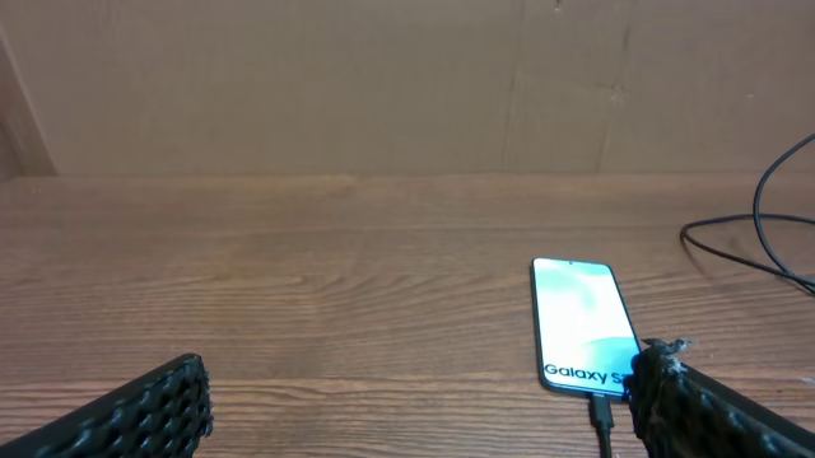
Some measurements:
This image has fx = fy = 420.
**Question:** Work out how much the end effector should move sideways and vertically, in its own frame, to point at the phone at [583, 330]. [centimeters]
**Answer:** Move 14.0 centimeters to the right and 14.4 centimeters down.

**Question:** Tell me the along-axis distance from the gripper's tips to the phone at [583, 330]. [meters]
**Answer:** 0.190 meters.

